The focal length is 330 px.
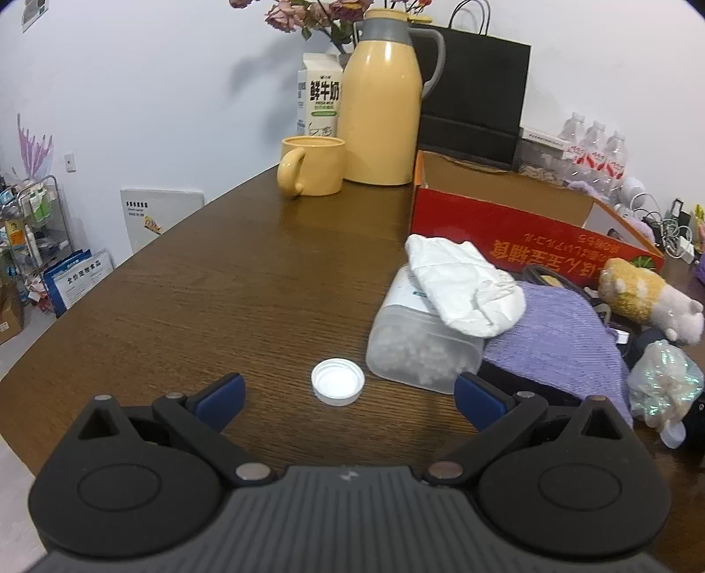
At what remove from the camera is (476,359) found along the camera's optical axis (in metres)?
0.17

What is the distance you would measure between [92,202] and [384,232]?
1333 mm

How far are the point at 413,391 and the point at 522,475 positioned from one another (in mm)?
137

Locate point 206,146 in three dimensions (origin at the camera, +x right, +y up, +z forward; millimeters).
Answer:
(-411, 424, 810)

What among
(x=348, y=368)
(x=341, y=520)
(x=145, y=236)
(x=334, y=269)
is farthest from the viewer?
(x=145, y=236)

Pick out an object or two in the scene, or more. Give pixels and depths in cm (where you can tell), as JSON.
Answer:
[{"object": "red cardboard box", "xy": [528, 225], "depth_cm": 28.1}, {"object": "yellow jug", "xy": [383, 102], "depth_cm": 43.8}, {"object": "purple pouch", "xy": [559, 340], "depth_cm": 16.9}, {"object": "white bottle cap", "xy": [338, 381], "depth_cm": 17.8}, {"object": "white cloth", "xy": [462, 282], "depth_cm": 18.9}, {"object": "clear plastic container", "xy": [418, 348]}]

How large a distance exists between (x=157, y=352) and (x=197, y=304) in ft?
0.18

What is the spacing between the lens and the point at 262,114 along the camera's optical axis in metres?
0.73

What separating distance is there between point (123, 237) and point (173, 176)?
1.401ft

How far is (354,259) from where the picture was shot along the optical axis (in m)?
0.31

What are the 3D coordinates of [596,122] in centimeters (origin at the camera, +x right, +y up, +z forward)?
(56.0, 39.0, 51.4)

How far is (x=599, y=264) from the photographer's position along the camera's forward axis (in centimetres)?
28.1

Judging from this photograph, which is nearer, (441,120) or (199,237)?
(199,237)

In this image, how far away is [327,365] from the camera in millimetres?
188

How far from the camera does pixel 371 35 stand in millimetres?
398

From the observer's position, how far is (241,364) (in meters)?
0.19

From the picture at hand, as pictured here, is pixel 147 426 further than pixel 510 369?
No

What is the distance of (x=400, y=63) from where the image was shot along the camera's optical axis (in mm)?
411
